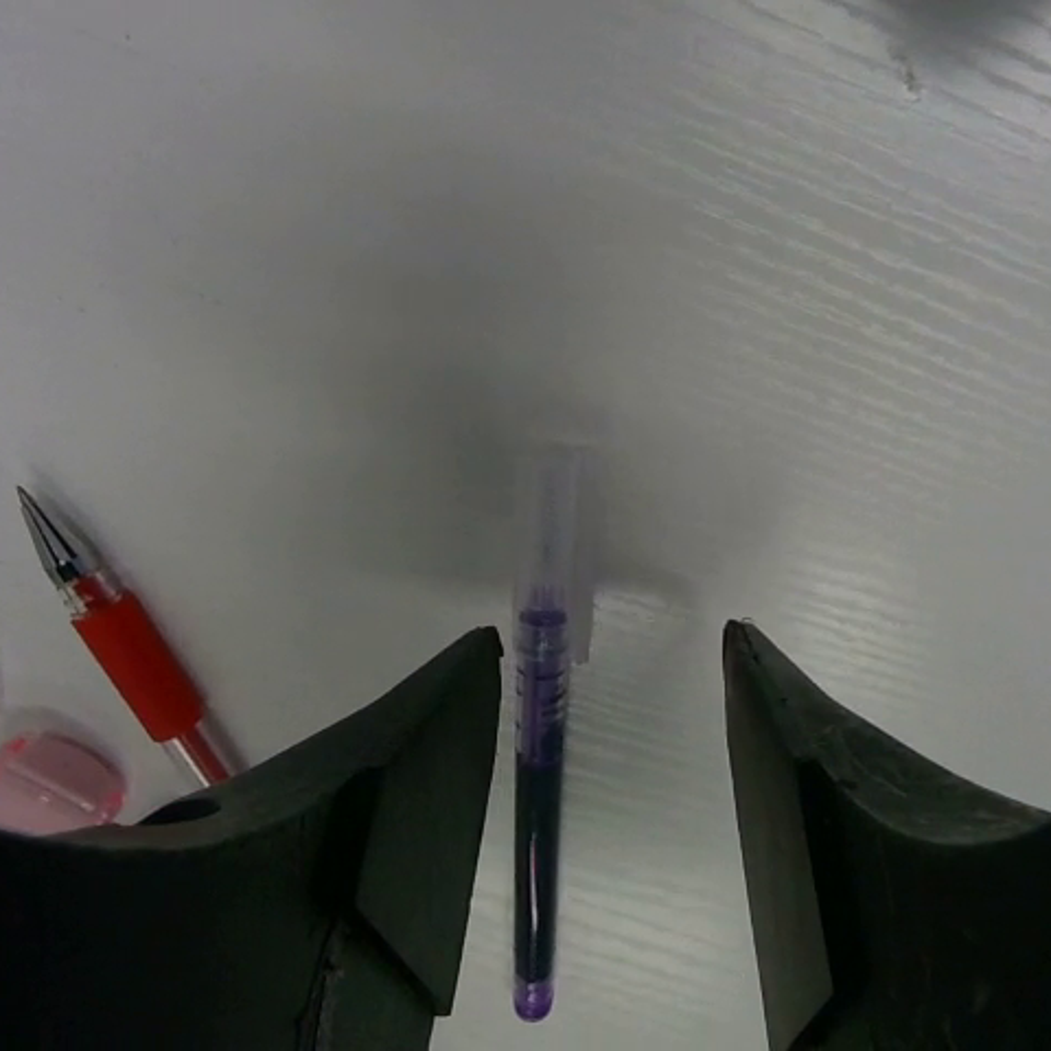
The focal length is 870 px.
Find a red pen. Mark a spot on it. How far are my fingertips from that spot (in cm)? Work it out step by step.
Where the fingertips would meet: at (611, 644), depth ≈ 14.9 cm
Red pen: at (114, 622), depth ≈ 16.2 cm
Ahead = object depth - fingertip depth = 16.2 - 14.9 = 1.3 cm
Right of the fingertips ≈ -9.4 cm
Down from the fingertips ≈ -0.2 cm
Distance = √(ahead² + right² + down²) = √(1.3² + (-9.4)² + (-0.2)²) = 9.5 cm
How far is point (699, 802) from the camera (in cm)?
18.8
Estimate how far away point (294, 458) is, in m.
0.15
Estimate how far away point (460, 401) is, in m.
0.15
